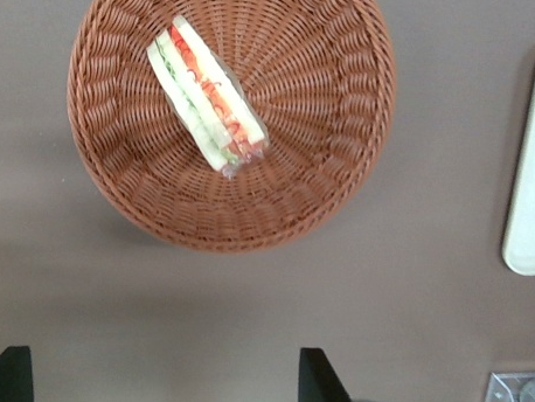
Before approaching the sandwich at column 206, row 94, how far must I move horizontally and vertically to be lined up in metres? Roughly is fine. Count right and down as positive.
0.02, -0.11
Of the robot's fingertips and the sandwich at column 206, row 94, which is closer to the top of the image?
the sandwich at column 206, row 94
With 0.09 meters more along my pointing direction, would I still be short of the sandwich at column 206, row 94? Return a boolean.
true
